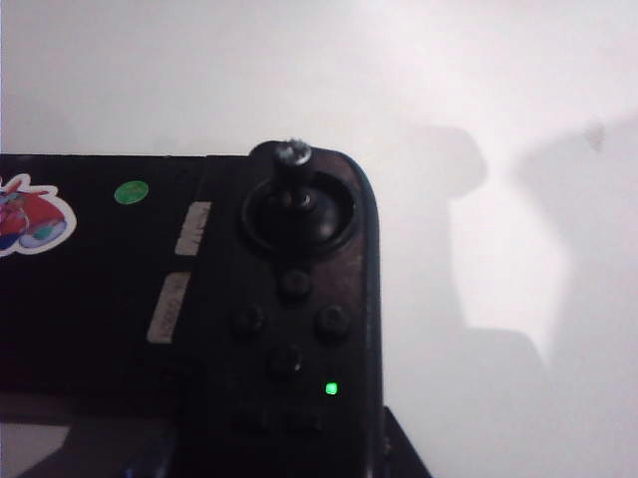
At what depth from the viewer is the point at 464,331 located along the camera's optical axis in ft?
0.445

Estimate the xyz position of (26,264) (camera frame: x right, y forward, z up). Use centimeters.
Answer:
(-8.1, 12.3, -0.7)

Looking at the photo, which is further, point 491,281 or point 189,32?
point 189,32

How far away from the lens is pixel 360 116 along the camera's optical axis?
7.50 inches

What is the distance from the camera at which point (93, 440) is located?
120 mm

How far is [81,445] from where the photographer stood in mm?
120

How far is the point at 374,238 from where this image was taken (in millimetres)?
110

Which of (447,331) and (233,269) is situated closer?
(233,269)

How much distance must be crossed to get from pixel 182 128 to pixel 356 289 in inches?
5.03

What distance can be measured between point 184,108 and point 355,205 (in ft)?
0.396

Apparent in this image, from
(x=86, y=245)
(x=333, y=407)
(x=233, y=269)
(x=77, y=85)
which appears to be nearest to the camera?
(x=333, y=407)

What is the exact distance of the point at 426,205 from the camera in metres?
0.162

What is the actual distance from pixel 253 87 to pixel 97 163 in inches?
3.27

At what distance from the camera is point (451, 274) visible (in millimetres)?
147

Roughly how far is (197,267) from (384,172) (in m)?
0.090

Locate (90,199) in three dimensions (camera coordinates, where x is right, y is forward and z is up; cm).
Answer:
(-7.1, 13.8, 1.2)

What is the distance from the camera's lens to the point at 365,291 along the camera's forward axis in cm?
9.8

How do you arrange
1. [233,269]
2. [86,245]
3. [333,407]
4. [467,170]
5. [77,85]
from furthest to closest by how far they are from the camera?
[77,85], [467,170], [86,245], [233,269], [333,407]

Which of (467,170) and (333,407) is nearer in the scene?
(333,407)

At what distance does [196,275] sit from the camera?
10.5cm

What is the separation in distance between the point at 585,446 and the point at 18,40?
298mm

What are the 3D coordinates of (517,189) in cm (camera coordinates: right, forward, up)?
(7.0, 16.4, 1.7)

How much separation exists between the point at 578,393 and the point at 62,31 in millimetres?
279
